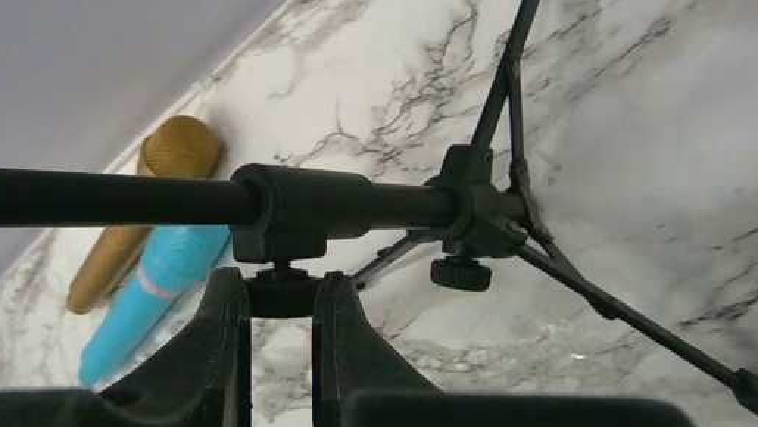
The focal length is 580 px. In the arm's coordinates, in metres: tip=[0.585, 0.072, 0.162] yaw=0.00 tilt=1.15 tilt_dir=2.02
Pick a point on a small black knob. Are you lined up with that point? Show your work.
Small black knob: at (461, 274)
Going straight down, the gripper lands at: (463, 279)
Gap right in the image ≈ 0.000 m
Gap up in the image ≈ 0.001 m
Image right, in the arm's axes = (cos(yaw), sin(yaw)) = (cos(0.00), sin(0.00)) = (1.000, 0.000)
Image up, in the arm's axes = (-sin(yaw), cos(yaw)) = (0.000, 1.000)
Move = gap right × image right + gap up × image up = 0.000 × (1.000, 0.000) + 0.001 × (0.000, 1.000) = (0.000, 0.001) m
Target = tip + move = (0.585, 0.072) + (0.000, 0.001) = (0.585, 0.073) m
Length of the move = √(0.000² + 0.001²) = 0.001 m
Lined up (within 0.02 m)? 0.001 < 0.02, so yes
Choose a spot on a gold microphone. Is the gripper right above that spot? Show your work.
Gold microphone: at (183, 149)
Going straight down, the gripper lands at: (463, 279)
Gap right in the image ≈ -0.203 m
Gap up in the image ≈ 0.080 m
Image right, in the arm's axes = (cos(yaw), sin(yaw)) = (cos(0.00), sin(0.00)) = (1.000, 0.000)
Image up, in the arm's axes = (-sin(yaw), cos(yaw)) = (0.000, 1.000)
Move = gap right × image right + gap up × image up = -0.203 × (1.000, 0.000) + 0.080 × (0.000, 1.000) = (-0.203, 0.080) m
Target = tip + move = (0.585, 0.072) + (-0.203, 0.080) = (0.382, 0.152) m
Length of the move = √((-0.203)² + 0.080²) = 0.218 m
Lined up (within 0.02 m)? 0.218 ≥ 0.02, so no
